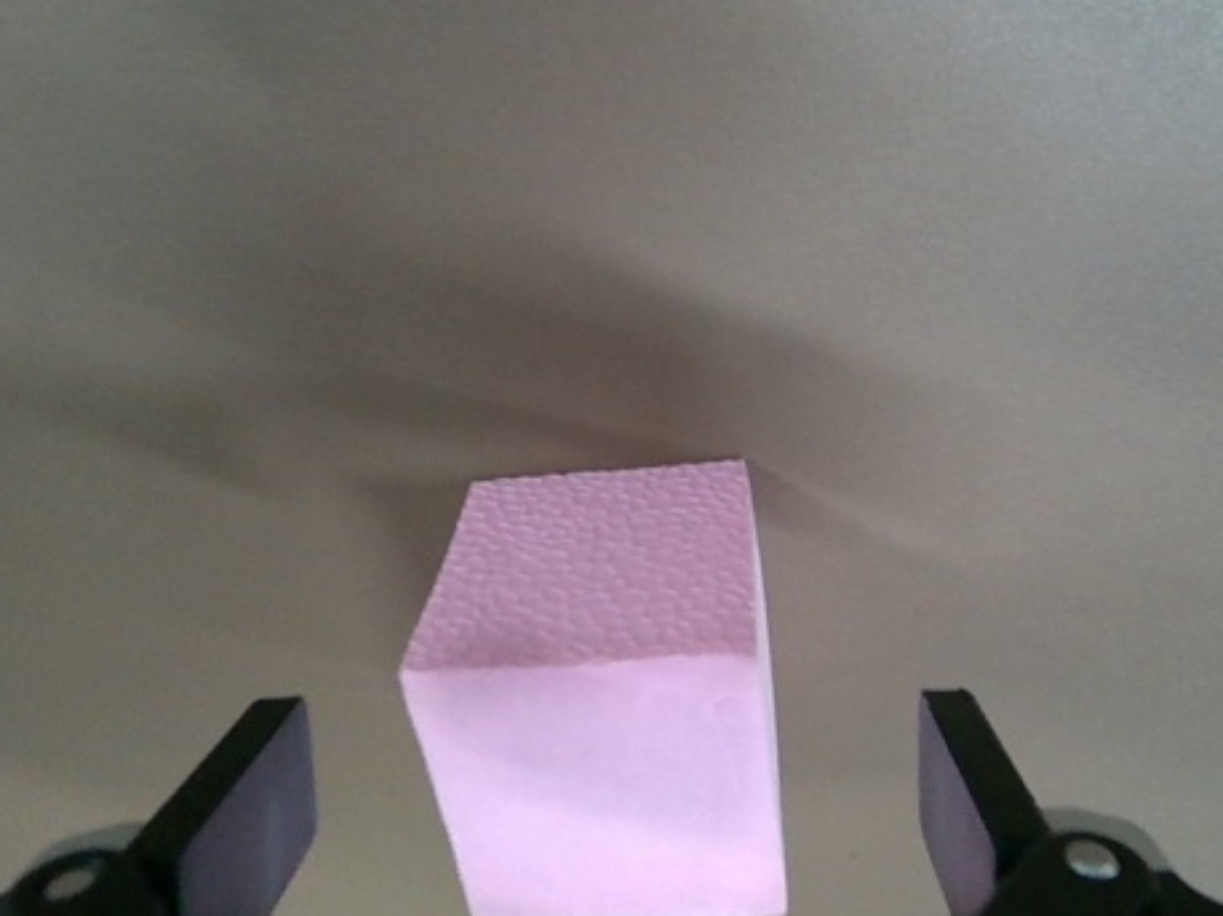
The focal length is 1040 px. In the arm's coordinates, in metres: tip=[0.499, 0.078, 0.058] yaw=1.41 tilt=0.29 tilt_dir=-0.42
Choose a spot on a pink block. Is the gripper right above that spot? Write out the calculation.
Pink block: at (602, 738)
Spot straight below the gripper: (619, 706)
Offset right in the image ≈ -0.003 m
Offset up in the image ≈ -0.006 m
Image right, in the arm's axes = (cos(yaw), sin(yaw)) = (cos(1.41), sin(1.41)) = (0.160, 0.987)
Image up, in the arm's axes = (-sin(yaw), cos(yaw)) = (-0.987, 0.160)
Move = offset right × image right + offset up × image up = -0.003 × (0.160, 0.987) + (-0.006) × (-0.987, 0.160) = (0.005, -0.004) m
Target = tip + move = (0.499, 0.078) + (0.005, -0.004) = (0.504, 0.074) m
Distance to move = √(0.005² + (-0.004)²) = 0.006 m
Lined up (within 0.02 m)? 0.006 < 0.02, so yes
